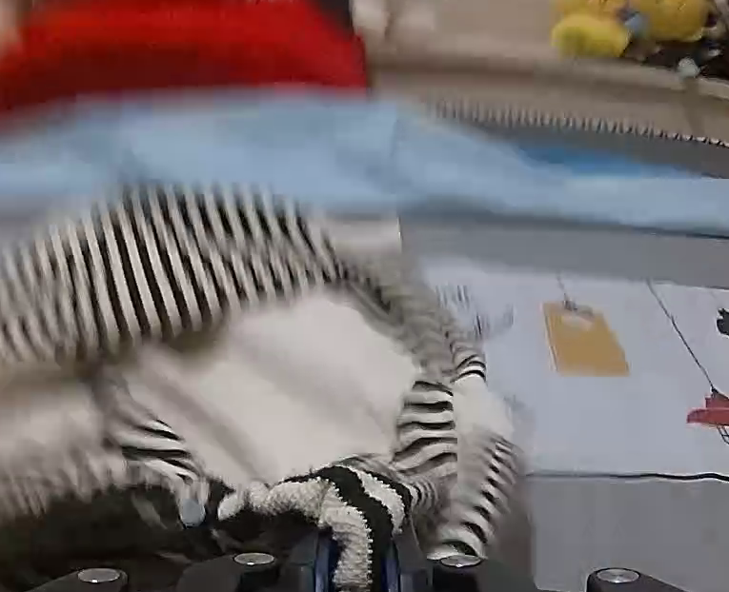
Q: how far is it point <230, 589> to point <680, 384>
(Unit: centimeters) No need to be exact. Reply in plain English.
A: distance from point <230, 589> to point <680, 384> is roughly 51 cm
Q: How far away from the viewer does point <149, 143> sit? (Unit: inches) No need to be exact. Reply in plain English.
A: Point <149, 143> is at a depth of 38 in.
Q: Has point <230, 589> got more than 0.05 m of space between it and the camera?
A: yes
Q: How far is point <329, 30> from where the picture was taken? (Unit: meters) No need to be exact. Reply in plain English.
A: Point <329, 30> has a depth from the camera of 1.11 m.
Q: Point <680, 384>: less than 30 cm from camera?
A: no
